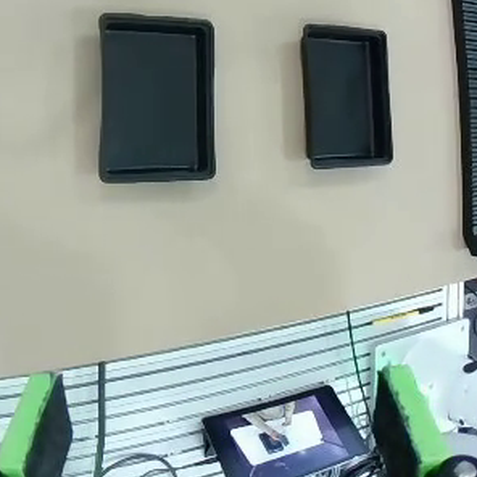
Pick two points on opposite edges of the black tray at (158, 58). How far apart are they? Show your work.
Physical span: about 13.0 cm
Opposite edges: (102, 97), (211, 97)
Apparent span = 211 - 102 = 109 px
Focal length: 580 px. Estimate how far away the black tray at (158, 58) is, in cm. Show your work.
Depth = focal length * physical span / apparent span = 580 * 13.0 / 109 = 69.2 cm
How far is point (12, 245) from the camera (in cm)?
62.5
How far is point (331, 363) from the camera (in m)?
0.983
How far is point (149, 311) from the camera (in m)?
0.697
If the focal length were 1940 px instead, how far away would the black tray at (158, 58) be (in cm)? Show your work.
Depth = focal length * physical span / apparent span = 1940 * 13.0 / 109 = 231.4 cm
